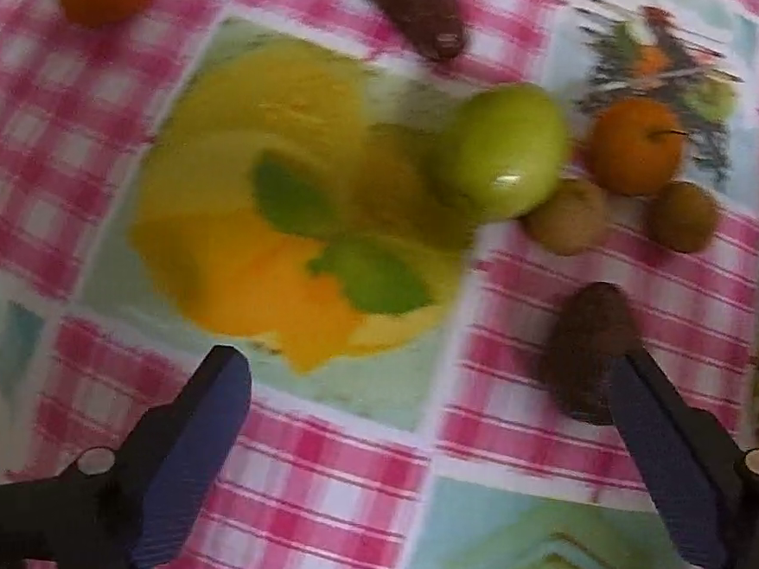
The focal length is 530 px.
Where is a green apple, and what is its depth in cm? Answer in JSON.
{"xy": [501, 153], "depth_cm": 15.0}
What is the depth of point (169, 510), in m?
0.07
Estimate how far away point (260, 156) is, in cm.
16.7
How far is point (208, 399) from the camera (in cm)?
8.8
